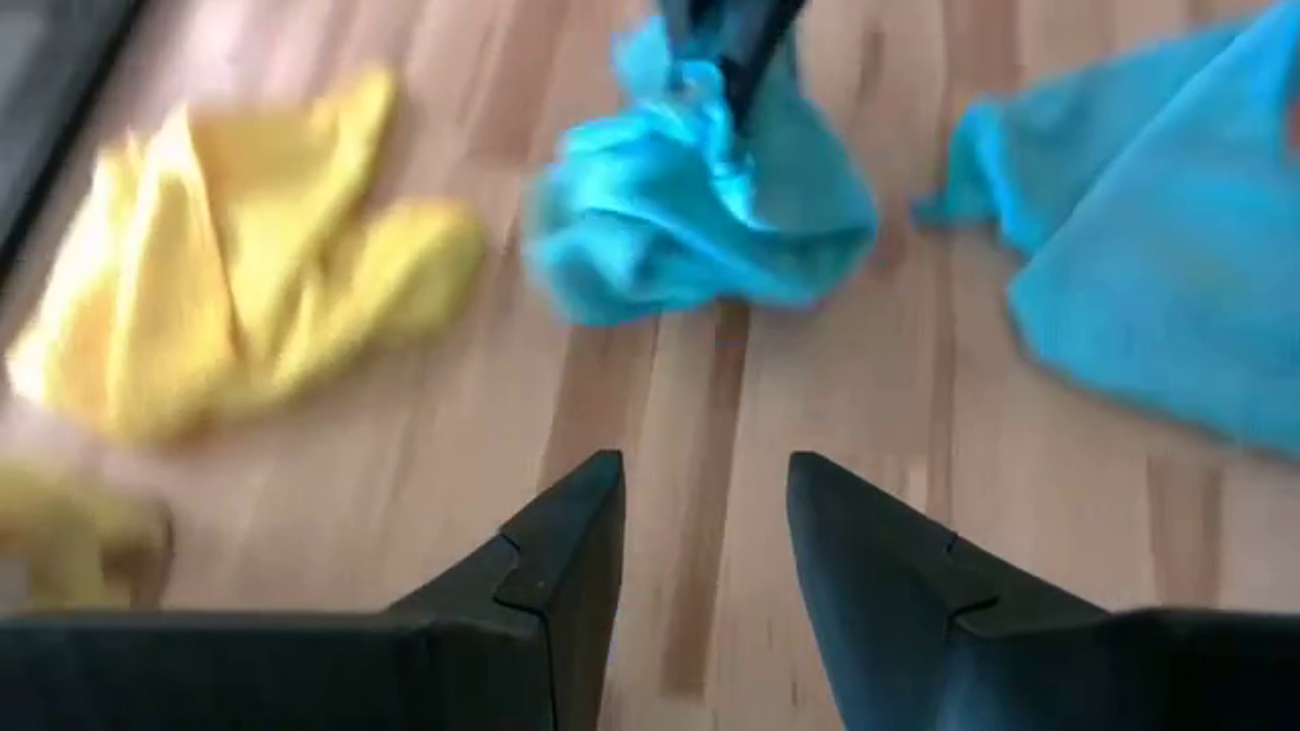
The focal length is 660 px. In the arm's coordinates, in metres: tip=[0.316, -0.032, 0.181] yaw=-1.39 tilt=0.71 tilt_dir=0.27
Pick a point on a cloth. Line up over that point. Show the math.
Cloth: at (693, 212)
Spot straight below the gripper: (716, 566)
Offset right in the picture ≈ -0.004 m
Offset up in the picture ≈ 0.134 m
Picture right, in the arm's axes = (cos(yaw), sin(yaw)) = (cos(-1.39), sin(-1.39)) = (0.180, -0.984)
Picture up, in the arm's axes = (-sin(yaw), cos(yaw)) = (0.984, 0.180)
Move = offset right × picture right + offset up × picture up = -0.004 × (0.180, -0.984) + 0.134 × (0.984, 0.180) = (0.131, 0.028) m
Goal = tip + move = (0.316, -0.032) + (0.131, 0.028) = (0.447, -0.004) m
Distance to move = √(0.131² + 0.028²) = 0.134 m
Already lined up (within 0.02 m)? 0.134 ≥ 0.02, so no
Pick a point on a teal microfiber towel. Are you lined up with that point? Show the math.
Teal microfiber towel: at (1126, 169)
Spot straight below the gripper: (716, 566)
Offset right in the picture ≈ 0.207 m
Offset up in the picture ≈ 0.182 m
Picture right, in the arm's axes = (cos(yaw), sin(yaw)) = (cos(-1.39), sin(-1.39)) = (0.180, -0.984)
Picture up, in the arm's axes = (-sin(yaw), cos(yaw)) = (0.984, 0.180)
Move = offset right × picture right + offset up × picture up = 0.207 × (0.180, -0.984) + 0.182 × (0.984, 0.180) = (0.216, -0.171) m
Goal = tip + move = (0.316, -0.032) + (0.216, -0.171) = (0.532, -0.203) m
Distance to move = √(0.216² + (-0.171)²) = 0.275 m
Lined up (within 0.02 m)? 0.275 ≥ 0.02, so no
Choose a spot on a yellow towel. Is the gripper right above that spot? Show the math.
Yellow towel: at (228, 285)
Spot straight below the gripper: (716, 566)
Offset right in the picture ≈ -0.240 m
Offset up in the picture ≈ 0.135 m
Picture right, in the arm's axes = (cos(yaw), sin(yaw)) = (cos(-1.39), sin(-1.39)) = (0.180, -0.984)
Picture up, in the arm's axes = (-sin(yaw), cos(yaw)) = (0.984, 0.180)
Move = offset right × picture right + offset up × picture up = -0.240 × (0.180, -0.984) + 0.135 × (0.984, 0.180) = (0.090, 0.260) m
Goal = tip + move = (0.316, -0.032) + (0.090, 0.260) = (0.406, 0.228) m
Distance to move = √(0.090² + 0.260²) = 0.275 m
Lined up (within 0.02 m)? 0.275 ≥ 0.02, so no
